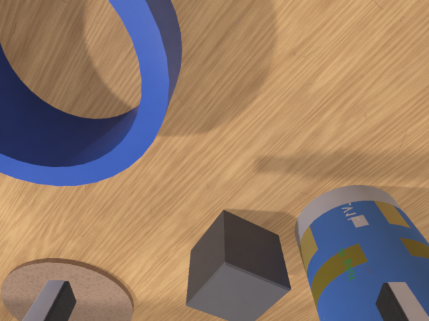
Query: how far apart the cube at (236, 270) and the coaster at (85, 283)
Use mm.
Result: 132 mm
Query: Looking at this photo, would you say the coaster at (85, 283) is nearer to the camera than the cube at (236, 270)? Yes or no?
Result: No
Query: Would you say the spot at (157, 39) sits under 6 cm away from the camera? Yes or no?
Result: No
